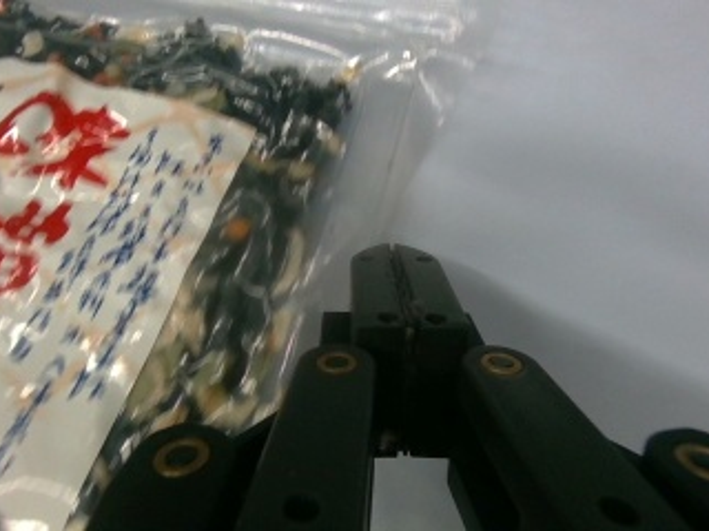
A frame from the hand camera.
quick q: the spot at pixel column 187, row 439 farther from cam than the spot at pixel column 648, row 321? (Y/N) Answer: N
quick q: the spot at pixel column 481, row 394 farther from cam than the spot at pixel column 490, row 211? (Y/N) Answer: N
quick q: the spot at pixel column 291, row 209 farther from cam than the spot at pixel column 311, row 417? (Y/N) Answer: Y
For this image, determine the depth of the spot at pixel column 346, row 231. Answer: approximately 10 centimetres
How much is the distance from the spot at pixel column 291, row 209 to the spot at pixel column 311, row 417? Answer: approximately 5 centimetres
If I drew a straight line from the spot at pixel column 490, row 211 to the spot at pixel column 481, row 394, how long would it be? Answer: approximately 6 centimetres
